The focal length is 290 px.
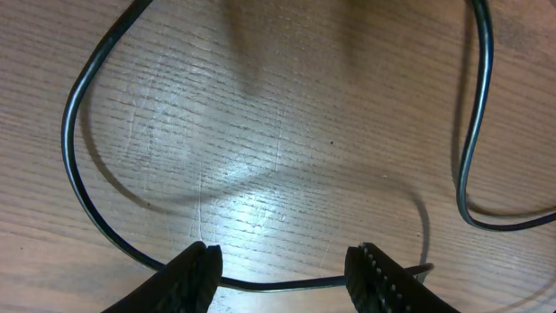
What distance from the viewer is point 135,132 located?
146 mm

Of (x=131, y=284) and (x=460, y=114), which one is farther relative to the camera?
(x=131, y=284)

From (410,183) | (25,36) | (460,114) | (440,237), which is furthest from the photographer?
(440,237)

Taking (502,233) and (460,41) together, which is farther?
(502,233)

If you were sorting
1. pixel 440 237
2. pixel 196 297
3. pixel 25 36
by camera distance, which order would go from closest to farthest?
pixel 196 297 → pixel 25 36 → pixel 440 237

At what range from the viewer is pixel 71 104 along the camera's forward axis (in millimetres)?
130

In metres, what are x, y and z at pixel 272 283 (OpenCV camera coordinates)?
(-0.004, 0.092, 0.211)

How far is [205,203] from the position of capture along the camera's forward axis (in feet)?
0.560

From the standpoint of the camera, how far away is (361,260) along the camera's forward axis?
0.092m

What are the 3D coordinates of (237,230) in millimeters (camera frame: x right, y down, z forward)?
(-25, 46, 183)

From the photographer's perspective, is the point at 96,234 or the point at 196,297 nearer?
the point at 196,297

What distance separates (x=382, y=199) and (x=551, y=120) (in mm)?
101

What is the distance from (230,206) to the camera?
17.3cm

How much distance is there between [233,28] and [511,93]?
0.143 meters

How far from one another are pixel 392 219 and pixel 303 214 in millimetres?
59

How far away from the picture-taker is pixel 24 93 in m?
0.132

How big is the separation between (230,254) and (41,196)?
0.368 ft

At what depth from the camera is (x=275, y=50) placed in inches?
5.12

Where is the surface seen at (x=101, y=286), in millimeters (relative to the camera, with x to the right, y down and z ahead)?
(-121, 89, 201)

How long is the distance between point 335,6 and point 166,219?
0.145m

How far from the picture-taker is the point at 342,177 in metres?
0.168

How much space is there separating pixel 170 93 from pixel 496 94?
0.536ft

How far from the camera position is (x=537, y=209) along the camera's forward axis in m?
0.192
